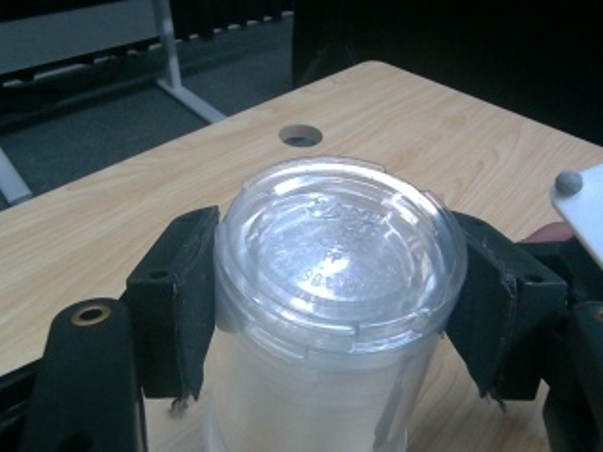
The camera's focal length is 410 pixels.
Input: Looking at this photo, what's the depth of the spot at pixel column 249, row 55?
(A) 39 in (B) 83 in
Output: B
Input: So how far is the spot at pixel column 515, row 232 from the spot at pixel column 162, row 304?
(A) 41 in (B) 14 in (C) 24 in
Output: B
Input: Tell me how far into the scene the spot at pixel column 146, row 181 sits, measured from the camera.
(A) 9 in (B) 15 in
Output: B
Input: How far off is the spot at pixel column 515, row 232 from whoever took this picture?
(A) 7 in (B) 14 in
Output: B
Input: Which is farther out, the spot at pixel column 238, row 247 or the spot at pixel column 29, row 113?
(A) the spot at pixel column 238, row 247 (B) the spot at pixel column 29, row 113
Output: B
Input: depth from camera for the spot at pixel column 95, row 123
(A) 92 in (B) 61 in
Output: B
